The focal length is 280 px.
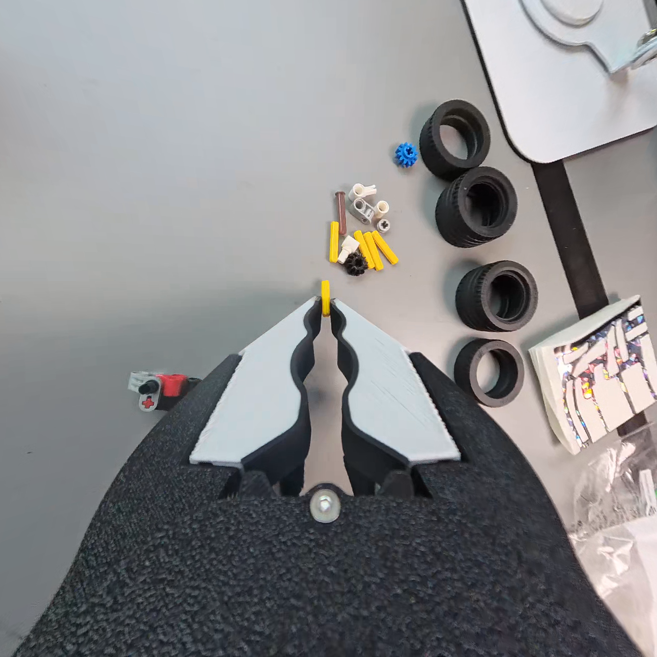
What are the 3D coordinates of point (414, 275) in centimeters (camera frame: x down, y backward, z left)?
(-3.4, -17.6, -5.5)

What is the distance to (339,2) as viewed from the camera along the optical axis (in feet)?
0.542

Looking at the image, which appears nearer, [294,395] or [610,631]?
[610,631]

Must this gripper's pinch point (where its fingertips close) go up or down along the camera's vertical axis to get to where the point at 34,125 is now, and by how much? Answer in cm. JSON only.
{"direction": "up", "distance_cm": 8.1}

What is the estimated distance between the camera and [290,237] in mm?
158

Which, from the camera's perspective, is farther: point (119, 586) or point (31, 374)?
point (31, 374)

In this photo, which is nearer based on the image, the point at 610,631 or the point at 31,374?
the point at 610,631

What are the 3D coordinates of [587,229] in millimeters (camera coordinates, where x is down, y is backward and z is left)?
(-75, -209, -197)

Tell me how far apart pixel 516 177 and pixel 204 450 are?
0.810 feet

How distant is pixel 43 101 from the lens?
0.429 ft

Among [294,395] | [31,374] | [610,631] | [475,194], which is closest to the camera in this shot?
[610,631]

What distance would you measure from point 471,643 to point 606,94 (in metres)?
0.338

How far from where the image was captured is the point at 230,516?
0.164 ft

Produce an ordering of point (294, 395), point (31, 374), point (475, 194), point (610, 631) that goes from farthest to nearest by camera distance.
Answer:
1. point (475, 194)
2. point (31, 374)
3. point (294, 395)
4. point (610, 631)

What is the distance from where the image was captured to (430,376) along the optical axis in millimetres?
87

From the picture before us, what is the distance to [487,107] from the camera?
18.9 centimetres

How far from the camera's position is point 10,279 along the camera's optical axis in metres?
0.127

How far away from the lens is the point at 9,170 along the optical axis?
0.127m

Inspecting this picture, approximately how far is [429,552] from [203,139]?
19.1 cm

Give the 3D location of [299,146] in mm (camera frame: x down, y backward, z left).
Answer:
(-105, -159, 17)

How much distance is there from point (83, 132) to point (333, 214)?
0.423 feet

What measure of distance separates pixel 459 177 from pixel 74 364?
23.0 centimetres

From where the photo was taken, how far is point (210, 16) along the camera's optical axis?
0.148 meters

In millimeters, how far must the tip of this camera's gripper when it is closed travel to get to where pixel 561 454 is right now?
205

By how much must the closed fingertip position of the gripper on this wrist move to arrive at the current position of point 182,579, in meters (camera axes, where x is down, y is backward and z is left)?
(0.053, 0.110, 0.023)

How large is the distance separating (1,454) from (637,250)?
42.6cm

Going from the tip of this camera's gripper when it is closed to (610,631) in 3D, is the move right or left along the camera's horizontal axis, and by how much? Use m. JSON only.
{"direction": "right", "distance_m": 0.042}
